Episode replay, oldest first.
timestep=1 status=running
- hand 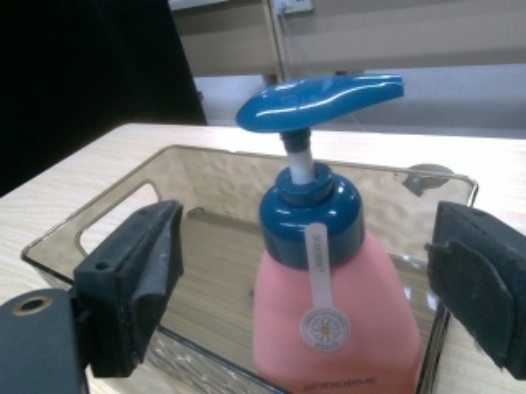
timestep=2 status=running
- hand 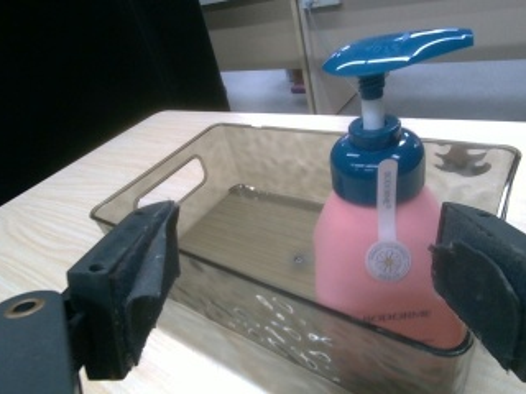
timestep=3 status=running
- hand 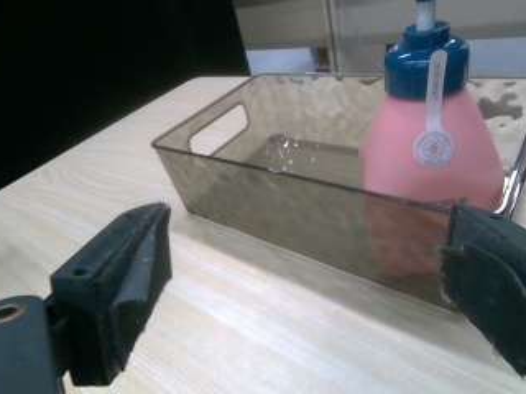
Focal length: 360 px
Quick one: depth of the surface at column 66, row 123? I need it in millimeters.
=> Roughly 1073 mm
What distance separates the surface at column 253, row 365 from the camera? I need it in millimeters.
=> Roughly 208 mm
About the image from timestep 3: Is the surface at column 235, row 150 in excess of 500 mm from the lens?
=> Nope
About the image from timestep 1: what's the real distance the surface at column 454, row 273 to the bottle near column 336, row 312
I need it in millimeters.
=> Roughly 50 mm
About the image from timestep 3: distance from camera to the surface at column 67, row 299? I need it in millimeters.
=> Roughly 64 mm
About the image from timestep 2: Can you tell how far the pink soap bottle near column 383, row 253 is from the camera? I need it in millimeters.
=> Roughly 143 mm
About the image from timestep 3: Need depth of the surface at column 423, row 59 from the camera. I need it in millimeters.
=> Roughly 156 mm
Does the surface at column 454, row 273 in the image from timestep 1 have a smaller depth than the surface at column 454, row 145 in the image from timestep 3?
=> Yep
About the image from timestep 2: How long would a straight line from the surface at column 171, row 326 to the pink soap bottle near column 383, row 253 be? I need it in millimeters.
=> Roughly 186 mm
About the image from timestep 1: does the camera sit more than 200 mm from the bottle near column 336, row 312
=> Nope
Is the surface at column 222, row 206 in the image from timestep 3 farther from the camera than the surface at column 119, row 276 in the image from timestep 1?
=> Yep
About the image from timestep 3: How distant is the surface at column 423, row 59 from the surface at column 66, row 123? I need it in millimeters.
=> Roughly 1137 mm
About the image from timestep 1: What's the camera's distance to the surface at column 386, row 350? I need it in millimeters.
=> Roughly 133 mm
